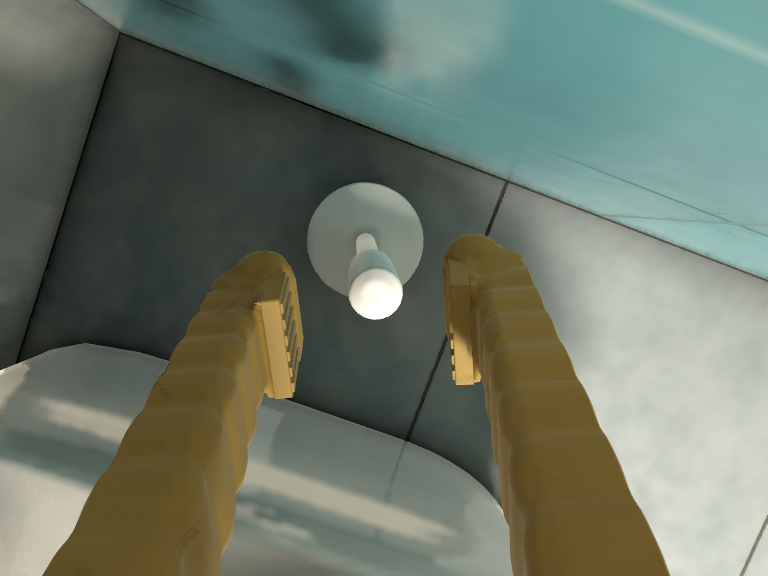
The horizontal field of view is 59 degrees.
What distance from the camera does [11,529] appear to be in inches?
10.87

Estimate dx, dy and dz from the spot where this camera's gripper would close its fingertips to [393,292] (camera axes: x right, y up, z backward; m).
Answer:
(0.008, 0.004, -0.058)

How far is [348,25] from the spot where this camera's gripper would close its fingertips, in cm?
13.7

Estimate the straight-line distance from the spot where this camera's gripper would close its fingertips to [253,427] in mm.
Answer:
72

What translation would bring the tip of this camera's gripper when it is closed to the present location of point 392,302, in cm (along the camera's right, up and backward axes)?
(0.8, -0.1, -5.9)

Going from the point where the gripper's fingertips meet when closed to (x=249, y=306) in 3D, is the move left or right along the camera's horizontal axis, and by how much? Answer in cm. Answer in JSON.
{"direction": "left", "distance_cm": 3.6}

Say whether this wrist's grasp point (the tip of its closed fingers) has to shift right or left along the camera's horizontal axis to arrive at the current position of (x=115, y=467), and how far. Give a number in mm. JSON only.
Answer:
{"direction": "left", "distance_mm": 44}

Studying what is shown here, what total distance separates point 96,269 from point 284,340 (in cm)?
53.6

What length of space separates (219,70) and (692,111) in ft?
1.69

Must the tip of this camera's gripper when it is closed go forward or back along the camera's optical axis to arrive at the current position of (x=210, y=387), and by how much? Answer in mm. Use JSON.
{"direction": "back", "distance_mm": 85}

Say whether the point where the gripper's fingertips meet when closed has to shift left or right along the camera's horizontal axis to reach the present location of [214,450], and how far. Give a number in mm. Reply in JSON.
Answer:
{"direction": "left", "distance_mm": 29}

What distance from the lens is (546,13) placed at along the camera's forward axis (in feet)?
0.65

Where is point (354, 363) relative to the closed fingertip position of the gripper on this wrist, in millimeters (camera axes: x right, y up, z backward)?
(-26, -72, -458)

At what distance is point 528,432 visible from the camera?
0.12 metres

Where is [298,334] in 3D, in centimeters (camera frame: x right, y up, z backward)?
(-2.9, -1.6, -23.2)

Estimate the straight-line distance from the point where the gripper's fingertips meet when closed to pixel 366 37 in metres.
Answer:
0.14

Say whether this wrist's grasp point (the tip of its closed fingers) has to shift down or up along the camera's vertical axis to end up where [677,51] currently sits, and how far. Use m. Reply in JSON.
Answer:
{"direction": "up", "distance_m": 0.072}

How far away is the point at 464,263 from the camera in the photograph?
21.4 centimetres

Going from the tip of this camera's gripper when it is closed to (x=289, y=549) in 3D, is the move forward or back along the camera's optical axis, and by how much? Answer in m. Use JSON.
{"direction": "forward", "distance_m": 0.050}

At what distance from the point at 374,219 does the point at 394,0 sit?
0.29 meters
